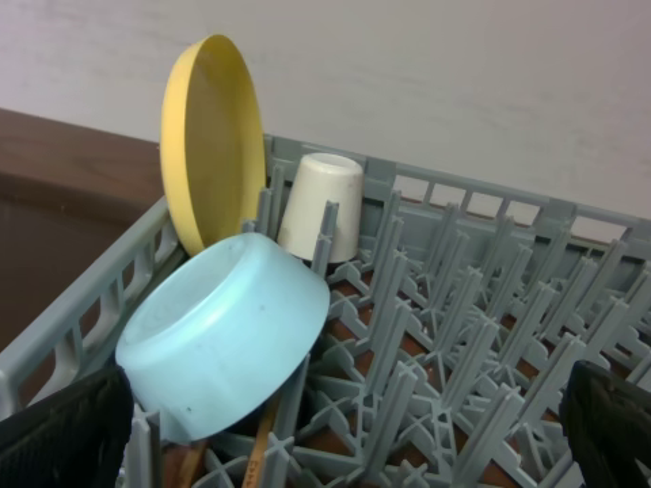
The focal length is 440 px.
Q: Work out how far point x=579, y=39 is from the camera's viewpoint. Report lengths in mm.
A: The depth is 505 mm.
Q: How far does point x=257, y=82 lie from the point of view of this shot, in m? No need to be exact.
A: Estimated at 0.58 m.
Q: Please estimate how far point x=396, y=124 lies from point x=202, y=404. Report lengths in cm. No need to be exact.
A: Looks like 47 cm.
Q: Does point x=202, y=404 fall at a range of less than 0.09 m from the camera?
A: no
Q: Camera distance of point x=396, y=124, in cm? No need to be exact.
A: Depth: 58 cm.
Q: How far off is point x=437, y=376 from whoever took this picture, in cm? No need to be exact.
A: 32 cm from the camera.
